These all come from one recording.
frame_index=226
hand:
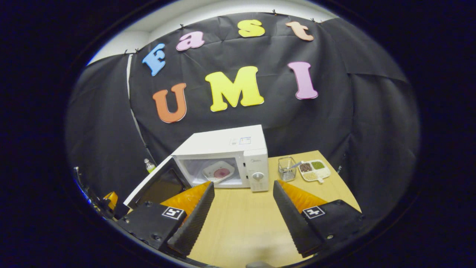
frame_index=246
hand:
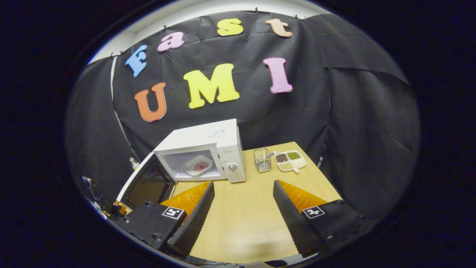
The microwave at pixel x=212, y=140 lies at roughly 48cm from the camera.
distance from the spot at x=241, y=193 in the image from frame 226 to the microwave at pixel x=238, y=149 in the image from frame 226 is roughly 25cm
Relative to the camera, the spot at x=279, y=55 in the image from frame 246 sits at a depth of 60cm.
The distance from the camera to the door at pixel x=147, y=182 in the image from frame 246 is 36cm.
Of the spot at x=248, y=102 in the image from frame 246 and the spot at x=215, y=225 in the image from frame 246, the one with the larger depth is the spot at x=248, y=102 in the image from frame 246.
